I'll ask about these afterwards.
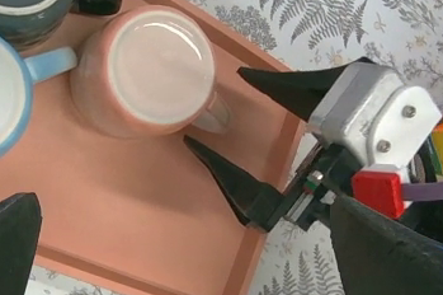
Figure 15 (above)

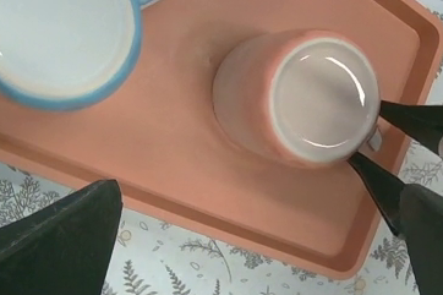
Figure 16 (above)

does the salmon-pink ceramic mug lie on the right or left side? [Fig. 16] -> Right.
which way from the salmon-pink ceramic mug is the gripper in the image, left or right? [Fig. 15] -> Right.
